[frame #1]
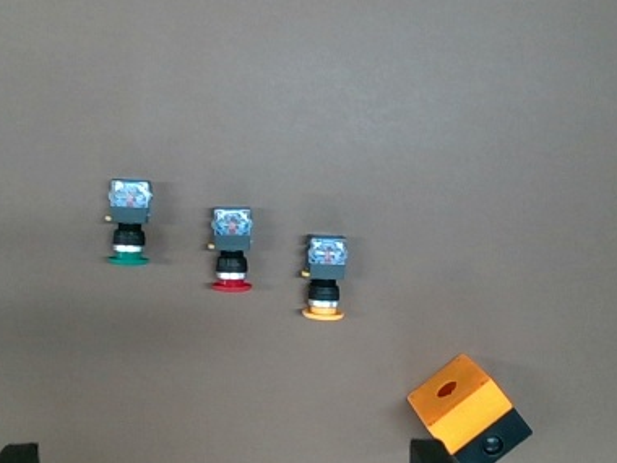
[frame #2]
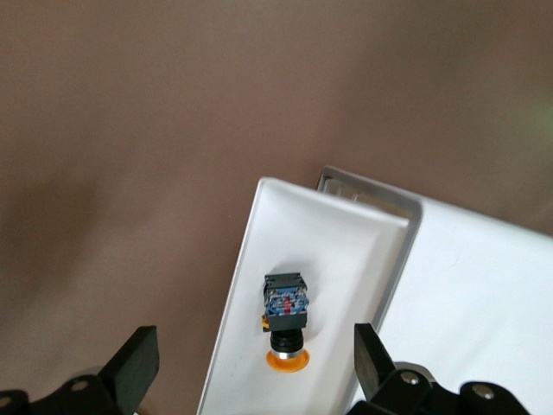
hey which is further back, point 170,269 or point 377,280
point 170,269
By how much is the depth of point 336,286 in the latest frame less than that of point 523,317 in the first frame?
335 millimeters
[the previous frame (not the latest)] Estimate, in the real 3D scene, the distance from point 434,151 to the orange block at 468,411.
237 millimeters
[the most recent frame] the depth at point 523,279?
252 millimeters
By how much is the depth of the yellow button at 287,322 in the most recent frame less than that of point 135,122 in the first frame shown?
296 millimeters
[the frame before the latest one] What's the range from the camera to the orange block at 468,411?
556 millimeters
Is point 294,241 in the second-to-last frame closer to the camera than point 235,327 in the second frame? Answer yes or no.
no
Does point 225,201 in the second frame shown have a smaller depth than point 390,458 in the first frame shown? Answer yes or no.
yes
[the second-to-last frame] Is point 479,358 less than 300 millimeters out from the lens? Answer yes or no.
no
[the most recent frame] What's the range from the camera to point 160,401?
572 millimeters
